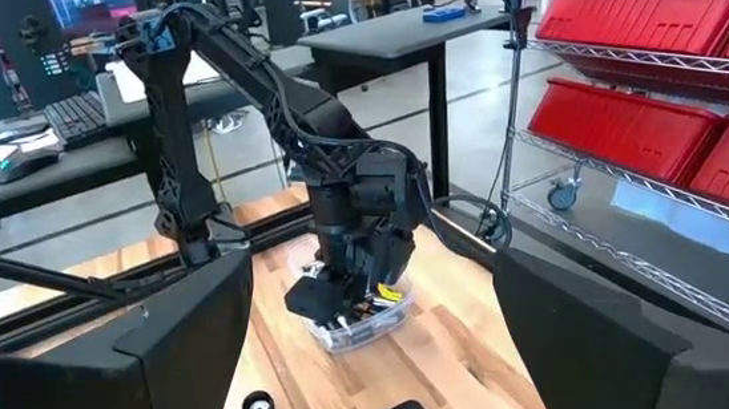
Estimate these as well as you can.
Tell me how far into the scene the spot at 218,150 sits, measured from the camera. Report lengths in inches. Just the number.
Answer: 123.8
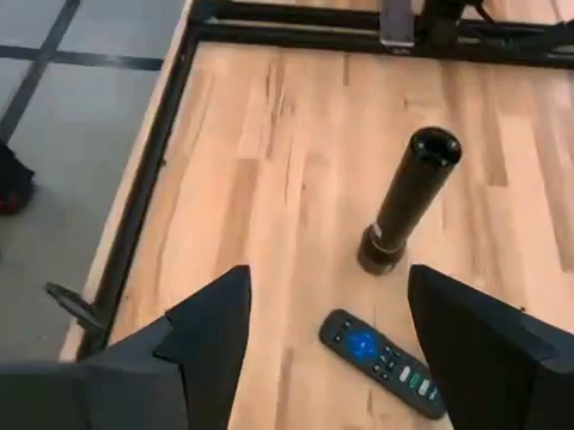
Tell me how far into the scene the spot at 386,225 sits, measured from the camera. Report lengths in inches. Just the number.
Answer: 14.1
